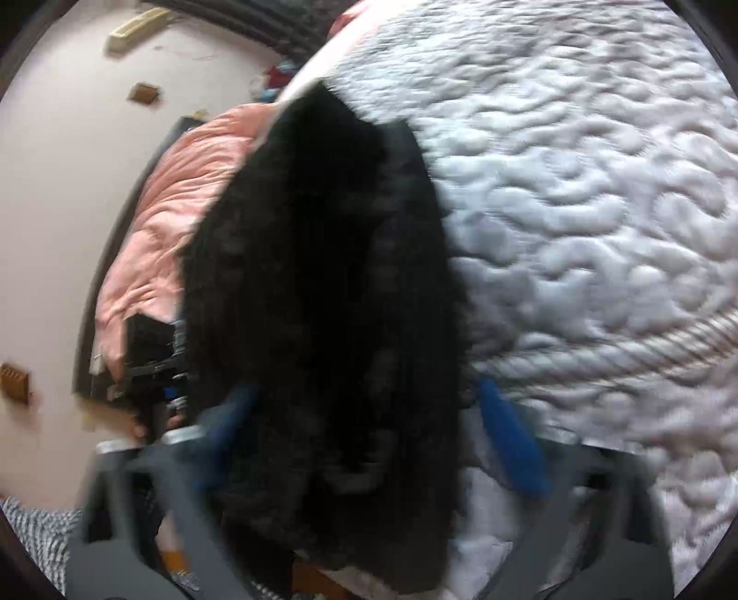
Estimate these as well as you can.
From the camera's point of view, is pixel (187, 162) more than 90 inches away?
No.
Estimate depth: pixel (576, 404). Tell me briefly.
2.7 inches from the camera.
Order pixel (483, 302) and pixel (191, 125) by distance to the camera: which is closest? Tell me briefly.
Pixel (483, 302) is closest.
Pixel (478, 240) or pixel (533, 385), farther from camera? Tell me briefly.
Looks like pixel (478, 240).
How much distance separates the camera from pixel (216, 126)? Tell me briefly.
Somewhere near 43.6 inches.
